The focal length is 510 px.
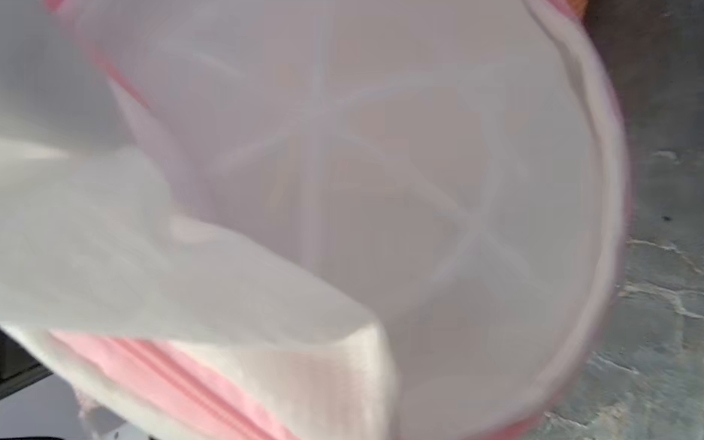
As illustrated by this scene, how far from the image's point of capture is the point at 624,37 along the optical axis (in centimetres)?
28.1

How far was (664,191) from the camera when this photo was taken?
0.805ft

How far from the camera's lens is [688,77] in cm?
24.9

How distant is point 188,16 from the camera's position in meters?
0.108

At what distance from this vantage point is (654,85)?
0.858 ft
